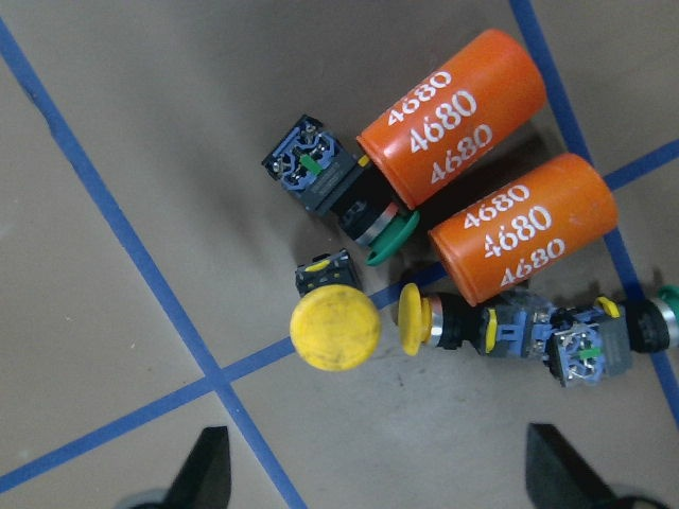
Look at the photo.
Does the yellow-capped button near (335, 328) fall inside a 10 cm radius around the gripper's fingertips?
Yes
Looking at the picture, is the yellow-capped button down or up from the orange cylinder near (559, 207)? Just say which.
down
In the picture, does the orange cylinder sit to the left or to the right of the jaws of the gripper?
right
